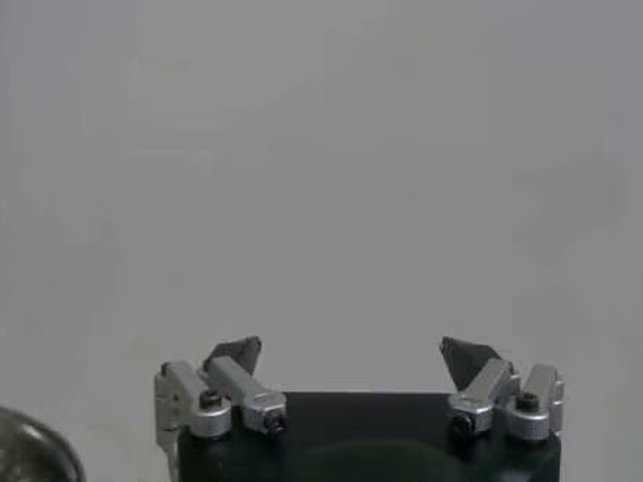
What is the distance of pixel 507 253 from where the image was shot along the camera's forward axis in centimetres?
38.2

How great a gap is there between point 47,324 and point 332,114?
1.625ft

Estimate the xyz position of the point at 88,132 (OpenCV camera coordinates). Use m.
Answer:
(-0.302, -0.141, 0.621)

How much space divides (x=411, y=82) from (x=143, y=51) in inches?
13.54

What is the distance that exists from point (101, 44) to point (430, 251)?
1.647ft

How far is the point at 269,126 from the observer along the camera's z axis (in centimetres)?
48.7

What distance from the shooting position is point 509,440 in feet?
0.471

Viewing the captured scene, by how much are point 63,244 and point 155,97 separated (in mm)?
245

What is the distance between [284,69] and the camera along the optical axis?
1.580 ft

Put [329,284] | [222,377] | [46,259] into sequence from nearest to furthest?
[222,377] → [329,284] → [46,259]

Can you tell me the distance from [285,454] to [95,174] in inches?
22.62

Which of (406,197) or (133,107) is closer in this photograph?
(406,197)

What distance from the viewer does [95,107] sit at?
61.6 cm

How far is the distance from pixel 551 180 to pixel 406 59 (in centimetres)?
16.5

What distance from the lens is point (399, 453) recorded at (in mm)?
134

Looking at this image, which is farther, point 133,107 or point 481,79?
point 133,107

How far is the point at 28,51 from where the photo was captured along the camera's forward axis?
696mm

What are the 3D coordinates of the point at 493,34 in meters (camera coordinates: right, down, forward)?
(0.144, -0.173, 0.394)

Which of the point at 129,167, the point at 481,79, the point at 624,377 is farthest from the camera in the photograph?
the point at 129,167

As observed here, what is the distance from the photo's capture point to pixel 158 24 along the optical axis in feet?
1.858

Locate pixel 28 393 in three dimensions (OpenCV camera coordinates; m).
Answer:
(-0.410, 0.214, 0.675)

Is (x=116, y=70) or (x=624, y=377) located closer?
(x=624, y=377)

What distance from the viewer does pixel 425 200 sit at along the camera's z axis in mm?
412
